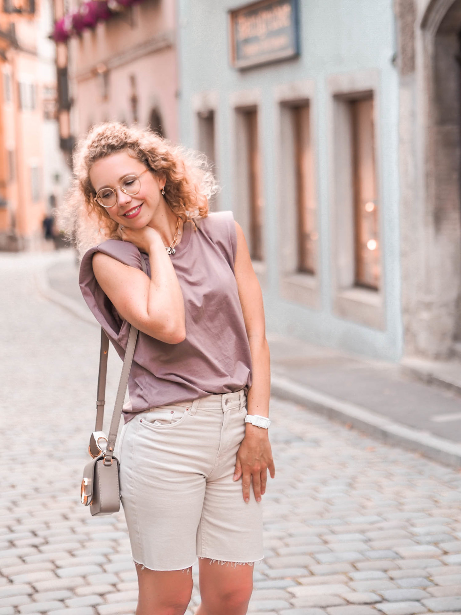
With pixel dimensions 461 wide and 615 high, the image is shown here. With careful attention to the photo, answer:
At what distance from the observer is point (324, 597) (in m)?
4.46

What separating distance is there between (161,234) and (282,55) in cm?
998

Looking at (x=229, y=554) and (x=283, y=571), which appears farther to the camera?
(x=283, y=571)

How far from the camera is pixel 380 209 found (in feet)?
34.7

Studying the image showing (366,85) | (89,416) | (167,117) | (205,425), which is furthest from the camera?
(167,117)

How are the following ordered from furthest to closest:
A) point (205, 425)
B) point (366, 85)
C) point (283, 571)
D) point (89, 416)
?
point (366, 85) > point (89, 416) > point (283, 571) > point (205, 425)

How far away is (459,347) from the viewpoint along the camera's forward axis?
949cm

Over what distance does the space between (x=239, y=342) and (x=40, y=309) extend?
15.2 meters

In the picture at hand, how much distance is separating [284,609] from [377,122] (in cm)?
695

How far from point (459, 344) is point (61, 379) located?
380 cm

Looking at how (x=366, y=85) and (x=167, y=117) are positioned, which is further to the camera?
(x=167, y=117)

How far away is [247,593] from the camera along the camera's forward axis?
3.04 meters

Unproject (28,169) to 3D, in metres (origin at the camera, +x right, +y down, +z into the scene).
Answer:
(-9.07, -6.20, 48.62)

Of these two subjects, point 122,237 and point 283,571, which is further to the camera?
point 283,571

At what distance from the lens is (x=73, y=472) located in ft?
22.1

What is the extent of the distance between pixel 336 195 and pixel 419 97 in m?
2.41

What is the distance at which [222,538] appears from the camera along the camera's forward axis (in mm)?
3000

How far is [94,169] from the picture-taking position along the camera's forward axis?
301 cm

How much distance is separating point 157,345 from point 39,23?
49957 mm

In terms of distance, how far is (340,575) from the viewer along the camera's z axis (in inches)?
186

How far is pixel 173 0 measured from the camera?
55.7 ft

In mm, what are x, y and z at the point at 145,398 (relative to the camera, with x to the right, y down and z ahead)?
(-231, 250, 2959)

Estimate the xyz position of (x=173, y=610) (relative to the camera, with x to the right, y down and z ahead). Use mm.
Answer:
(-159, 835, 2992)
